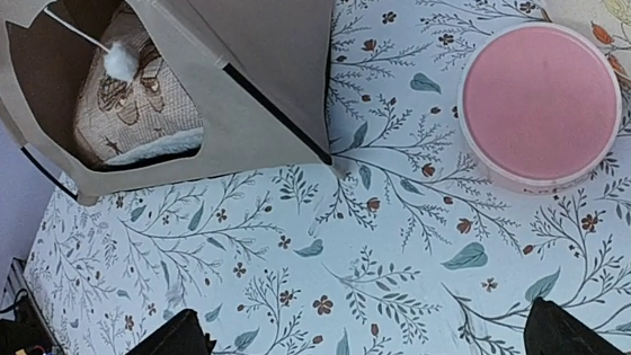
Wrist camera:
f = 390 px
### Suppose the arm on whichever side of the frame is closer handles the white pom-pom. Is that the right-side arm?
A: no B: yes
A: no

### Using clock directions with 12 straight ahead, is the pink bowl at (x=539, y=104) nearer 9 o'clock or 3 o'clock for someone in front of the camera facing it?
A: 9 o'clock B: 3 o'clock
A: 9 o'clock

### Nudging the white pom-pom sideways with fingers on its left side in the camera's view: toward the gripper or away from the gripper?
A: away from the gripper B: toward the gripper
B: toward the gripper

